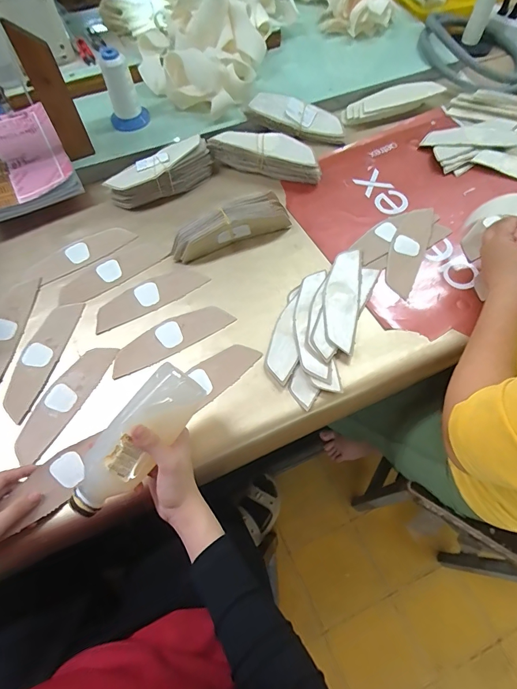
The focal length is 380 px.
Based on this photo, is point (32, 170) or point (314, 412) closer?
point (314, 412)

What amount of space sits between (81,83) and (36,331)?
0.467 meters

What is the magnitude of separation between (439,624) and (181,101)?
1.300 meters

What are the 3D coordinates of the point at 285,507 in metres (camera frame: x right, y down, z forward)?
(0.076, 0.453, 1.057)

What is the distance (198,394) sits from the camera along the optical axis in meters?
0.411

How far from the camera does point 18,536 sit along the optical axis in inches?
16.66

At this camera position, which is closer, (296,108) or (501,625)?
(296,108)

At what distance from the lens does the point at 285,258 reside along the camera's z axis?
0.580 m

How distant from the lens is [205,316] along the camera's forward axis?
54.7cm

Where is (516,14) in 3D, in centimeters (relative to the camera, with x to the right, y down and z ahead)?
(52.7, -67.6, 77.8)

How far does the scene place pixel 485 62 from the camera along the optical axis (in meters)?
0.760

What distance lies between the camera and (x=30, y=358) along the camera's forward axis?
20.36 inches

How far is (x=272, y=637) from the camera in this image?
35.3 centimetres

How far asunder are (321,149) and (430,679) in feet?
3.972

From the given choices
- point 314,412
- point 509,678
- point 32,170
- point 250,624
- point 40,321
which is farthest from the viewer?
point 509,678

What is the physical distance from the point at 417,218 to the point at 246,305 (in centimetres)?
31.2

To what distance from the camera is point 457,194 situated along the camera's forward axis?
24.97 inches

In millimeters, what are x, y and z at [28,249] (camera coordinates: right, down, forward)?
(-362, -149, 598)

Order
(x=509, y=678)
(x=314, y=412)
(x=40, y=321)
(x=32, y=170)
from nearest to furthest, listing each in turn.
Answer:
(x=314, y=412) → (x=40, y=321) → (x=32, y=170) → (x=509, y=678)

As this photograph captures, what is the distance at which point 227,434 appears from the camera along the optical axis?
484 mm

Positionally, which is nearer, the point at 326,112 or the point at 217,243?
the point at 217,243

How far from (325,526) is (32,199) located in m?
1.008

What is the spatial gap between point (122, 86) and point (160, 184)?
187 millimetres
